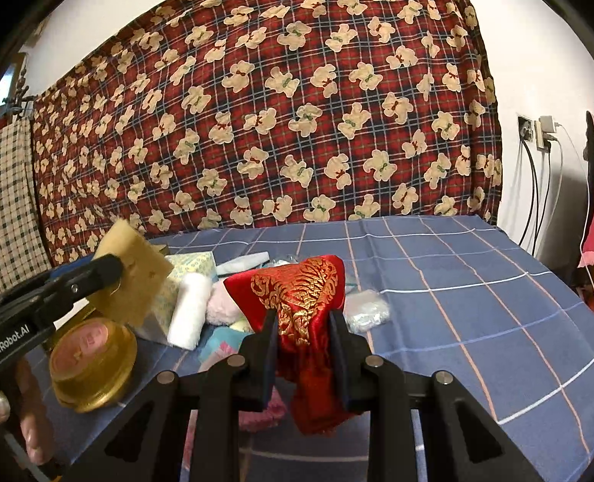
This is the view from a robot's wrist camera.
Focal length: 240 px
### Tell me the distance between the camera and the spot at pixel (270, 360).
Estimated at 3.3 inches.

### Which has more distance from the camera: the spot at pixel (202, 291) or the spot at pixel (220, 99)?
The spot at pixel (220, 99) is further.

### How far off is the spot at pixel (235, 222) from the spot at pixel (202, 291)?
approx 14.5 inches

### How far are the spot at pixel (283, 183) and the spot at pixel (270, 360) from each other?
~18.7 inches

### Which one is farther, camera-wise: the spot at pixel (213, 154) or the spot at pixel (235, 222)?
the spot at pixel (235, 222)

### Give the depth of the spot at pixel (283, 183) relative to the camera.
That's 20.6 inches.

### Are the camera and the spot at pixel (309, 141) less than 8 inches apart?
No

